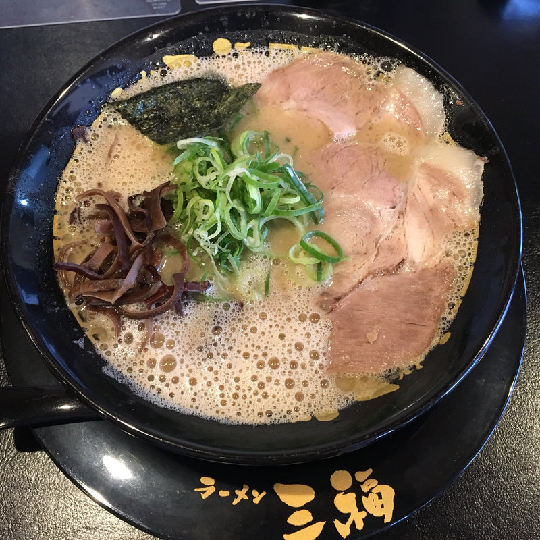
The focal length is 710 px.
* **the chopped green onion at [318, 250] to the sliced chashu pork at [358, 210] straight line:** 28 millimetres
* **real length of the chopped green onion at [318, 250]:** 18 millimetres
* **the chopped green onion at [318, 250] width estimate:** 11 millimetres
